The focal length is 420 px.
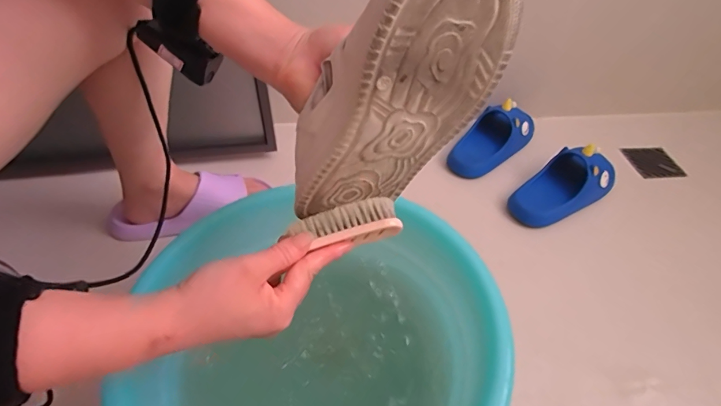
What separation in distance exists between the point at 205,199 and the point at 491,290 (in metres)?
0.453

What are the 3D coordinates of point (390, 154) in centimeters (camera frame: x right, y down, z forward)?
(2.3, -3.8, 32.7)

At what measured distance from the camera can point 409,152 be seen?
33.0 cm

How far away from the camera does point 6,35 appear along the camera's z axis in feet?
1.171

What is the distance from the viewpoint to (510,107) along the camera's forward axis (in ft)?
2.679

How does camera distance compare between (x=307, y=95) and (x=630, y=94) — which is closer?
(x=307, y=95)

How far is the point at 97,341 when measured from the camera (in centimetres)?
26.1

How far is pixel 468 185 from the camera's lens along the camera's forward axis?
0.779 metres

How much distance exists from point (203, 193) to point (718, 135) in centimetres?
106.2

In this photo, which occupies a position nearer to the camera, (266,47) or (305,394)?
(266,47)

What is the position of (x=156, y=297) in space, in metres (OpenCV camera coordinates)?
(-0.137, 0.064, 0.286)

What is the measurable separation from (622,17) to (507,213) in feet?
2.771

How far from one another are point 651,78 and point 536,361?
112.0 centimetres

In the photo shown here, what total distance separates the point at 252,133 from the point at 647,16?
1.111m

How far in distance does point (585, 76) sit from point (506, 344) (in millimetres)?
1221

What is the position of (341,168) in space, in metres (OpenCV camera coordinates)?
(-0.015, -0.027, 0.326)

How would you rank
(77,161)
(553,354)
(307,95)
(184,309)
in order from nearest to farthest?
(184,309)
(307,95)
(553,354)
(77,161)

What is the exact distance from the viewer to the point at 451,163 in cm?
79.4

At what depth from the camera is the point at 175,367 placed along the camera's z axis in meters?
0.425

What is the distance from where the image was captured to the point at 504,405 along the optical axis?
34.5cm

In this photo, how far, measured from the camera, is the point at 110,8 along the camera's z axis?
377 mm

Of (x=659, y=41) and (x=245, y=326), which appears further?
(x=659, y=41)

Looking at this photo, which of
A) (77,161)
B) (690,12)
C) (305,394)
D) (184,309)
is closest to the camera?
(184,309)
